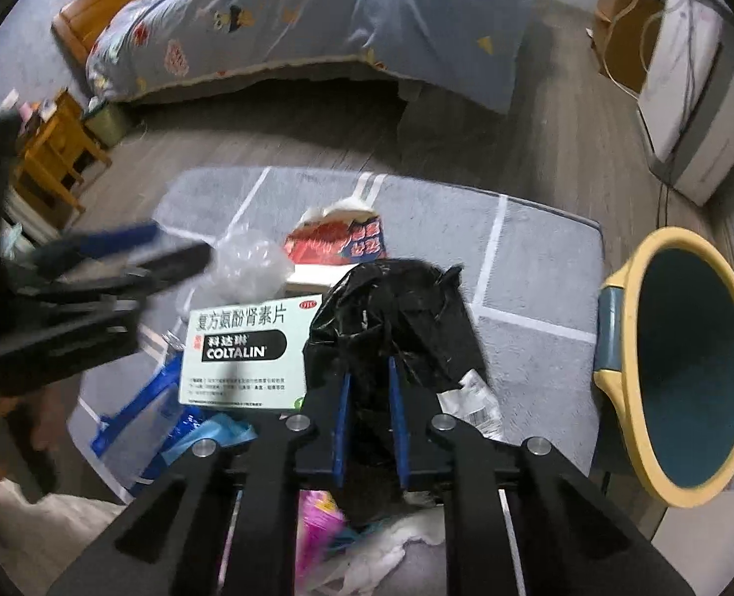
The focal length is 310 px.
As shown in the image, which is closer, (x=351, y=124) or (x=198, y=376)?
(x=198, y=376)

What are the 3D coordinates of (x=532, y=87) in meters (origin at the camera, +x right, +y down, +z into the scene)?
(0.516, -0.653, 0.678)

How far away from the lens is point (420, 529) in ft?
0.482

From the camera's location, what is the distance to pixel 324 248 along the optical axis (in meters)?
0.241

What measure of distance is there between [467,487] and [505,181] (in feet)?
2.028

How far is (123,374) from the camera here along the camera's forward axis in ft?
0.798

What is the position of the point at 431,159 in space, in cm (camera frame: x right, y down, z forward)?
(13.6, -29.1, 58.8)

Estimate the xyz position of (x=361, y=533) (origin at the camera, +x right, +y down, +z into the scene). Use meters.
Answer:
(-0.004, 0.142, 0.144)

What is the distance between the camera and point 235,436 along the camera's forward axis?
176 millimetres

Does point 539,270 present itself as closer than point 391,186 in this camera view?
Yes

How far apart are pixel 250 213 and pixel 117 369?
23.2 centimetres

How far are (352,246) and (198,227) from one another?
19.2 centimetres

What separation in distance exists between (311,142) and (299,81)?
0.397m

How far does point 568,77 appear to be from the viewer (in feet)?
2.311

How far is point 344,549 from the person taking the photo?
144 millimetres

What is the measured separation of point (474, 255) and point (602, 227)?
0.466 metres

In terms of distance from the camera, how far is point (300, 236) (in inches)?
9.80

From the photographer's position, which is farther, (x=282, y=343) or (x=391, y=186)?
(x=391, y=186)

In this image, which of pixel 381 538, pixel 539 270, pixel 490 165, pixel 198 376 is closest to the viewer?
pixel 381 538

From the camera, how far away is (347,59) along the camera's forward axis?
0.468 metres

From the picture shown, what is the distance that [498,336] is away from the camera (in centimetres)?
20.7

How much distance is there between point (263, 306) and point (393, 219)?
135 millimetres

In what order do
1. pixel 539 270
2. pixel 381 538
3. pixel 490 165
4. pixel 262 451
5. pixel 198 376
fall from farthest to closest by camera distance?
1. pixel 490 165
2. pixel 539 270
3. pixel 198 376
4. pixel 381 538
5. pixel 262 451
